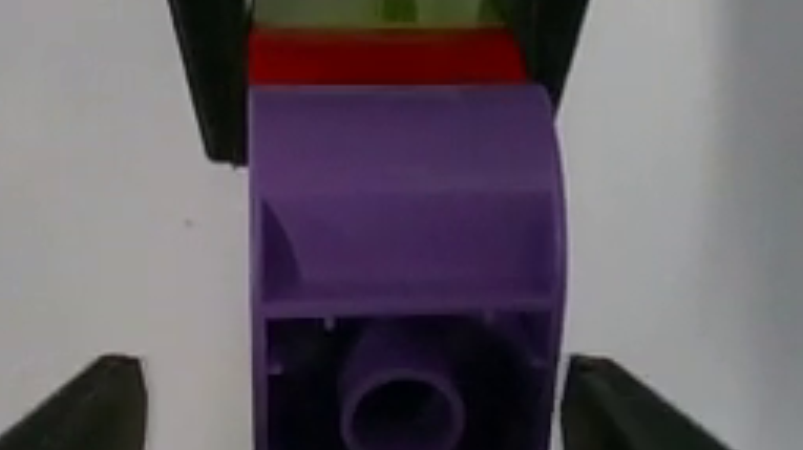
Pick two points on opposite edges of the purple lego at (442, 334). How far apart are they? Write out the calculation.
True size ≈ 3.1 cm
Edges: (256, 338), (558, 333)
Apparent size = √((558 - 256)² + (338 - 333)²) = 302 px
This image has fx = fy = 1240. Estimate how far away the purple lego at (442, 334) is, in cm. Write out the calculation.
Depth = focal length · true size / apparent size = 1240 · 3.1 / 302 = 12.7 cm
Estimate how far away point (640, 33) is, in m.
0.37
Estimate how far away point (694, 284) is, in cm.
34.4
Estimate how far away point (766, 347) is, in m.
0.33
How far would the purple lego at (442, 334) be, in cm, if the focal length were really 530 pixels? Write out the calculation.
Depth = focal length · true size / apparent size = 530 · 3.1 / 302 = 5.4 cm
